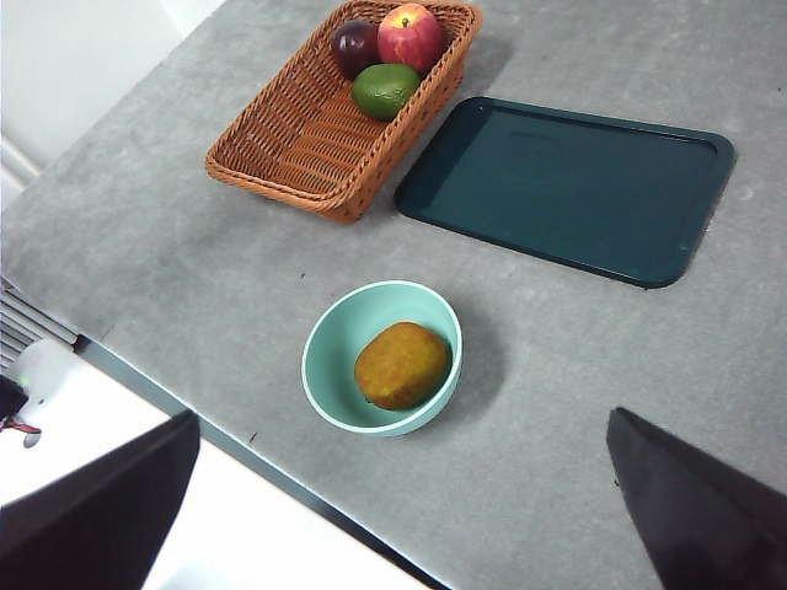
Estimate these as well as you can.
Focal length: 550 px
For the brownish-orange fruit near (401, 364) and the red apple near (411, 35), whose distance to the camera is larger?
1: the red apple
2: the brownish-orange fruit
1
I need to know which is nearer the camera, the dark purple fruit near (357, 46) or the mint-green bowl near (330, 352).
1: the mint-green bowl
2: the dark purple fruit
1
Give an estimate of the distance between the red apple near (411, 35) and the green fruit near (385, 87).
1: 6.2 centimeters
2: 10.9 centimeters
1
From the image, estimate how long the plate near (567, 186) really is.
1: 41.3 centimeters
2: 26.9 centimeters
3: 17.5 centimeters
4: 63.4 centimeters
2
